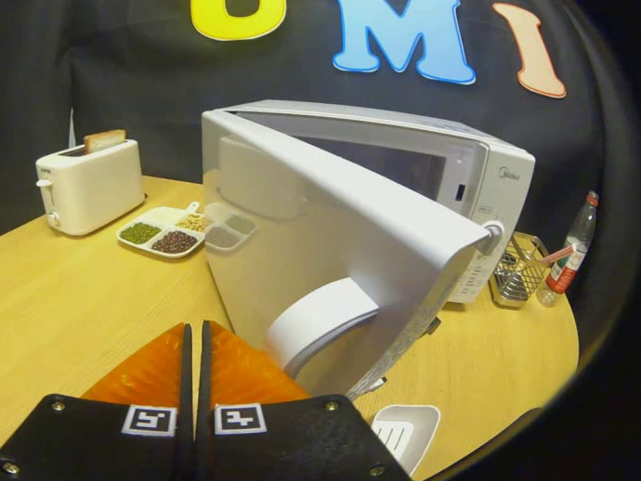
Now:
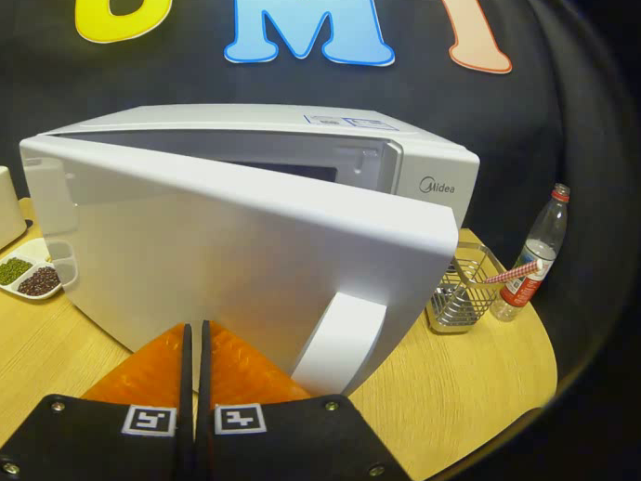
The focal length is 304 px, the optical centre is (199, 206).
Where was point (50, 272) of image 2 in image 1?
[182, 235]
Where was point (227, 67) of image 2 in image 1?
[335, 73]
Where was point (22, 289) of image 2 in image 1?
[157, 248]
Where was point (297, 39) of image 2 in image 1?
[396, 54]
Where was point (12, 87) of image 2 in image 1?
[127, 72]
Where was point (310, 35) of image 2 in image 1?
[407, 52]
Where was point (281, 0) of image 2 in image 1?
[381, 18]
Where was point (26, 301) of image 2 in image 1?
[160, 259]
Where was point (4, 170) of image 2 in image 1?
[133, 143]
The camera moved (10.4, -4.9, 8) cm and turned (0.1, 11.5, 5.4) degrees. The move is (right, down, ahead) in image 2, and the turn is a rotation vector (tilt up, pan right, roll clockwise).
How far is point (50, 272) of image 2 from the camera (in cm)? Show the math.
In image 1: (182, 235)
Lens distortion: too large to triangulate
Estimated depth ≈ 41.1 cm
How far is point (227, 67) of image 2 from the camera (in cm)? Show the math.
In image 1: (335, 73)
Lens distortion: too large to triangulate
Estimated depth ≈ 57.4 cm
